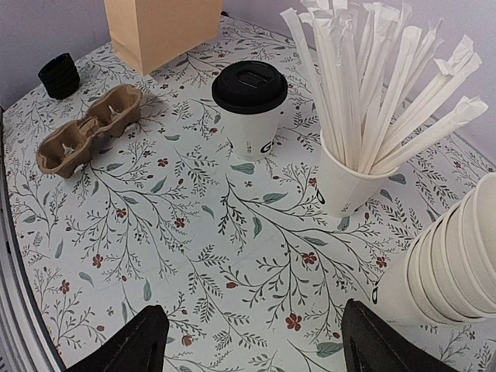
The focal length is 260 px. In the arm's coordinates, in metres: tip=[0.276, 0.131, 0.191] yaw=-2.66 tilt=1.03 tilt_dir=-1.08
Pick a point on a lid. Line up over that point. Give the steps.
Lid: at (249, 87)
Spot straight below the gripper: (255, 332)
Error right in the image ≈ 0.001 m
Error up in the image ≈ 0.232 m
Image right, in the arm's axes = (cos(yaw), sin(yaw)) = (cos(-2.66), sin(-2.66)) = (-0.886, -0.463)
Image up, in the arm's axes = (-sin(yaw), cos(yaw)) = (0.463, -0.886)
Move = error right * image right + error up * image up = 0.001 * (-0.886, -0.463) + 0.232 * (0.463, -0.886) = (0.107, -0.206) m
Goal = tip + move = (0.276, 0.131) + (0.107, -0.206) = (0.383, -0.075) m
Length of the move = sqrt(0.107^2 + (-0.206)^2) = 0.232 m
Already lined up (within 0.02 m)? 0.232 >= 0.02, so no
